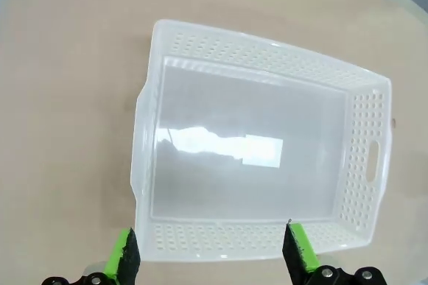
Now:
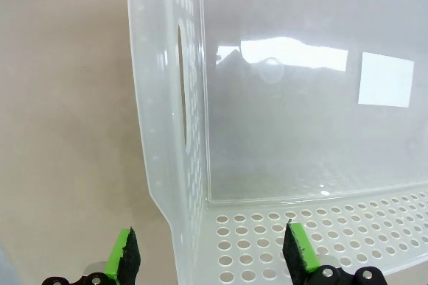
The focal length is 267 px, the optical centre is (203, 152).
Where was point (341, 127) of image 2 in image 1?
[232, 178]
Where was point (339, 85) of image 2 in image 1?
[231, 153]
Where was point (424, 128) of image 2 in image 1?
[294, 181]
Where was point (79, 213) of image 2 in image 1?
[63, 219]
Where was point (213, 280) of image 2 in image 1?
[152, 247]
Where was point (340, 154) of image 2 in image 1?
[232, 194]
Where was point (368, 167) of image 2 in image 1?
[252, 204]
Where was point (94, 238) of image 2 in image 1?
[69, 240]
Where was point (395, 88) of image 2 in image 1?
[268, 155]
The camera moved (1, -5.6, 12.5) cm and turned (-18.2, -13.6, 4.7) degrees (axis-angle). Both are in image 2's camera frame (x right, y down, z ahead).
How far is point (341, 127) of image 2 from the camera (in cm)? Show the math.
Same point in image 1: (232, 178)
Lens distortion: too large to triangulate
Depth ~ 16.6 cm
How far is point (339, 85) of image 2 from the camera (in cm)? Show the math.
Same point in image 1: (231, 153)
Lens distortion: too large to triangulate
Depth ~ 15.4 cm
